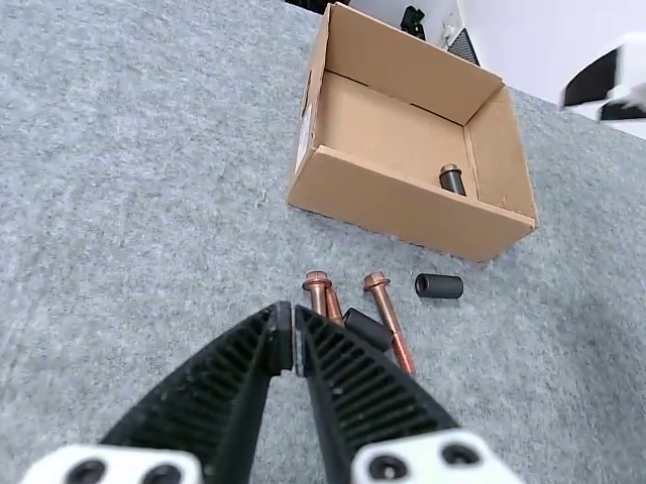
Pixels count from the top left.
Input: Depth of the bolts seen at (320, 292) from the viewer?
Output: Somewhere near 31.3 cm.
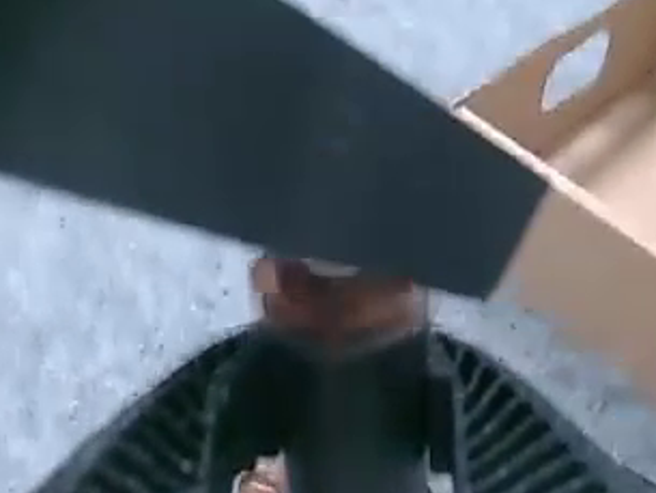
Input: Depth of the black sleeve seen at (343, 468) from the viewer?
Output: Somewhere near 12.3 cm.
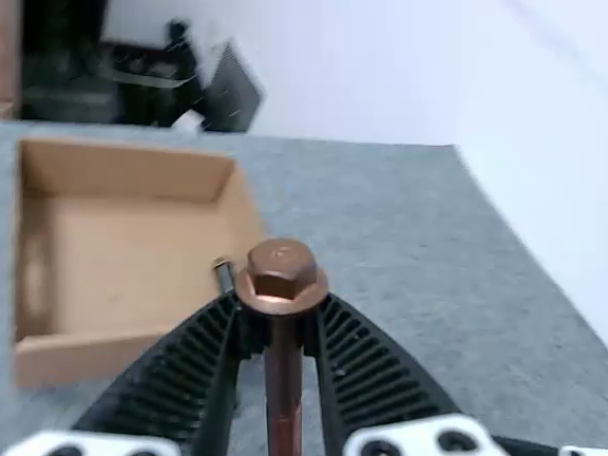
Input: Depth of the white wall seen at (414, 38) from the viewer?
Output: Somewhere near 91.1 cm.
